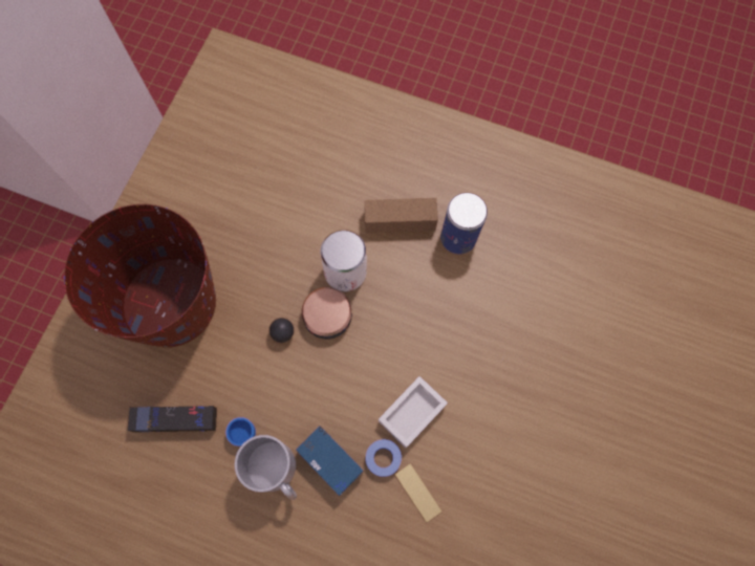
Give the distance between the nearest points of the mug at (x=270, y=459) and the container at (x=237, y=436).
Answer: 10 millimeters
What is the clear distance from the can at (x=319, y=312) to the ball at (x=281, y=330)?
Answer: 18 millimeters
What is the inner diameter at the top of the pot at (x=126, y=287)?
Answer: 206 millimeters
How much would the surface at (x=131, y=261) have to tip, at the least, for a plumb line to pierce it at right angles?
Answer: 81°
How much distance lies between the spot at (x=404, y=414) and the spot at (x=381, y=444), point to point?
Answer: 64 millimeters
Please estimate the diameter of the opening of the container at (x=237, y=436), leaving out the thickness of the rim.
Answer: 38 millimeters
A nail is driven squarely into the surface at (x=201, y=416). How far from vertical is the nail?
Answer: 0°
